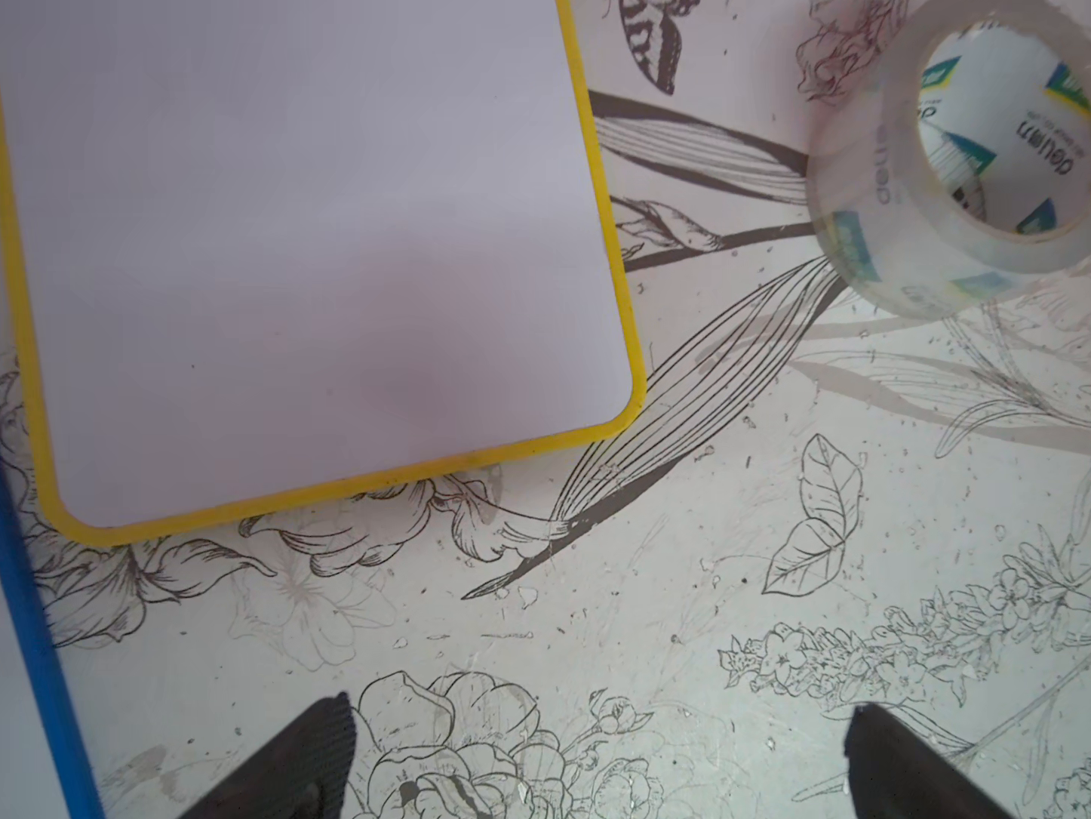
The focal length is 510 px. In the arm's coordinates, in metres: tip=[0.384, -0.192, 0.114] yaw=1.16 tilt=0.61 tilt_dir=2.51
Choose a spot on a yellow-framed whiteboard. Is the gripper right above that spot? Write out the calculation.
Yellow-framed whiteboard: pixel (309, 259)
Going straight down, the gripper lands at: (560, 619)
Offset right in the image ~ -0.095 m
Offset up in the image ~ 0.126 m
Image right, in the arm's axes = (cos(yaw), sin(yaw)) = (cos(1.16), sin(1.16)) = (0.399, 0.917)
Image up, in the arm's axes = (-sin(yaw), cos(yaw)) = (-0.917, 0.399)
Move = offset right * image right + offset up * image up = -0.095 * (0.399, 0.917) + 0.126 * (-0.917, 0.399) = (-0.153, -0.037) m
Target = tip + move = (0.384, -0.192) + (-0.153, -0.037) = (0.231, -0.229) m
Distance to move = sqrt((-0.153)**2 + (-0.037)**2) = 0.157 m
Lined up (within 0.02 m)? 0.157 >= 0.02, so no
